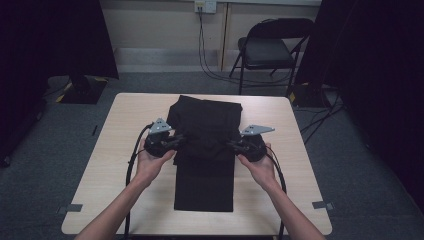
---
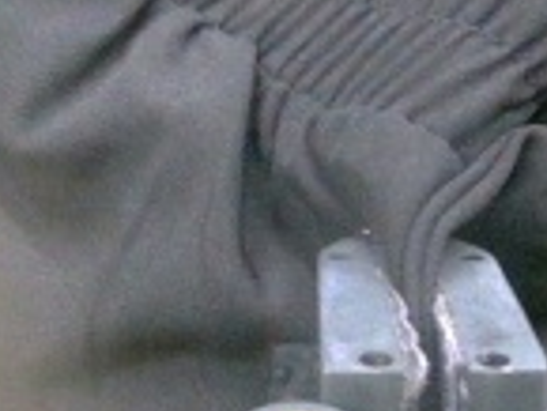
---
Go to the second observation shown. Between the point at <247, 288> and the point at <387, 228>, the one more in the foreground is the point at <387, 228>.
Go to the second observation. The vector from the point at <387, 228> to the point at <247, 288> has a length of 1.2 inches.
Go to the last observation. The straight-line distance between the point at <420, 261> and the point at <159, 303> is 2.1 inches.
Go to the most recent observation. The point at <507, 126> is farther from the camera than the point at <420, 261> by 1.2 inches.
